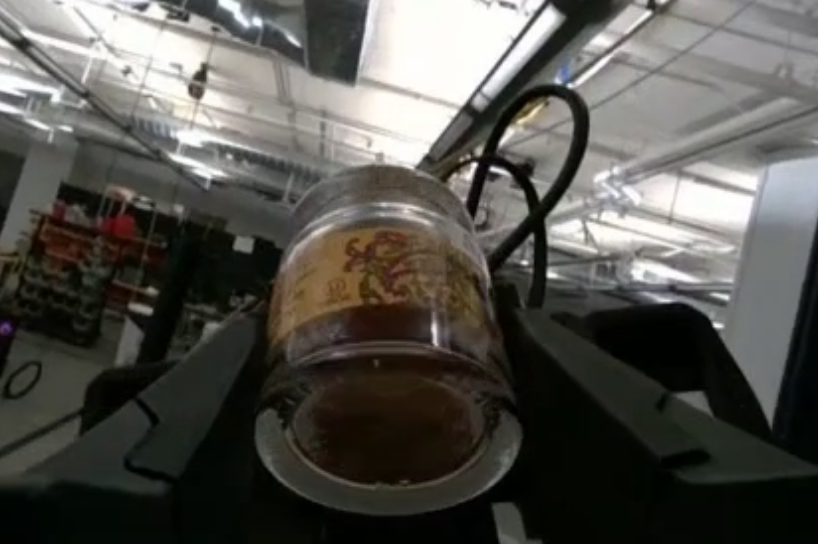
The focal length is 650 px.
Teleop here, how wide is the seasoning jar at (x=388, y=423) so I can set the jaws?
3.4cm
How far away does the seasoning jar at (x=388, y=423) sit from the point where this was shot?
I'd estimate 9.3cm.
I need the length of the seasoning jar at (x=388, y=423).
6.0cm end to end.
